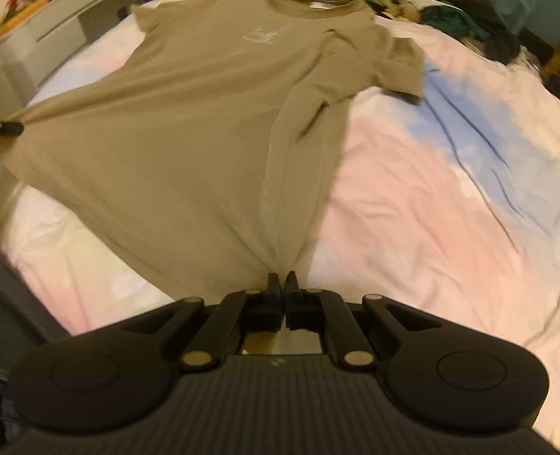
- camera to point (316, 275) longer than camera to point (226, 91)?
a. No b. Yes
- a
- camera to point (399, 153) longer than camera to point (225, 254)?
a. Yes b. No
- a
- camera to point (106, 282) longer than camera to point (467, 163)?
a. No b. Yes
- a
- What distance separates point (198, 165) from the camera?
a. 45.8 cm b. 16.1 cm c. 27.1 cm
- c
